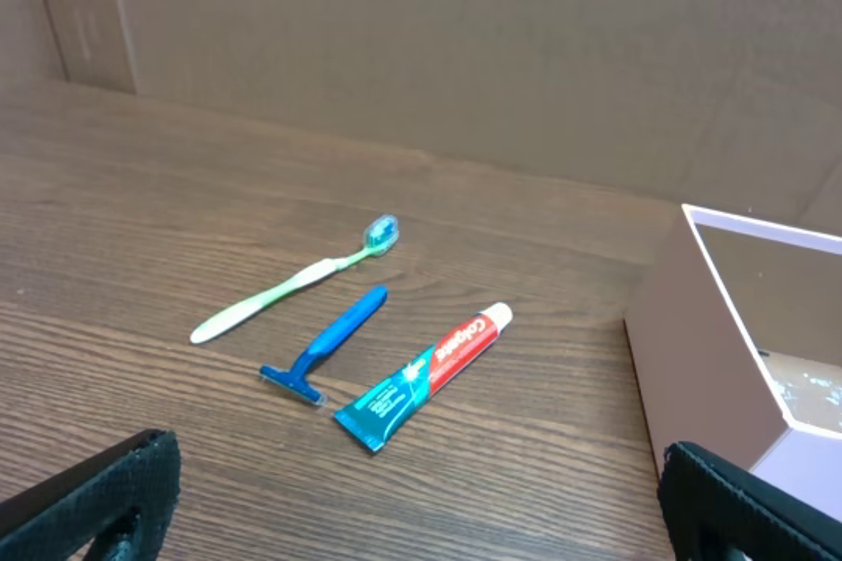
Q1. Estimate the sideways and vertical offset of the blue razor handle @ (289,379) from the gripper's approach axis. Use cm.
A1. Left 7.4 centimetres, down 10.7 centimetres.

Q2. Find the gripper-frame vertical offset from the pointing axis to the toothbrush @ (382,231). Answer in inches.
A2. Down 2.9 inches.

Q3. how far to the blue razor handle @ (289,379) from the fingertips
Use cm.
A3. 21.2 centimetres.

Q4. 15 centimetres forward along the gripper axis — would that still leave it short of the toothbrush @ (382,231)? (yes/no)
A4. Yes.

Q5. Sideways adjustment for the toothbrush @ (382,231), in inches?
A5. Left 1.1 inches.

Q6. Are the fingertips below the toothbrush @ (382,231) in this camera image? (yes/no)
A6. Yes.

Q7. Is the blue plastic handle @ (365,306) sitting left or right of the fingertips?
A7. Left.

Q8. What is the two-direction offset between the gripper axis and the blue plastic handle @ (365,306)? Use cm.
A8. Left 3.6 centimetres, down 9.5 centimetres.

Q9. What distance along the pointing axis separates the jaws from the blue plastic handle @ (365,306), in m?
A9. 0.234 metres.

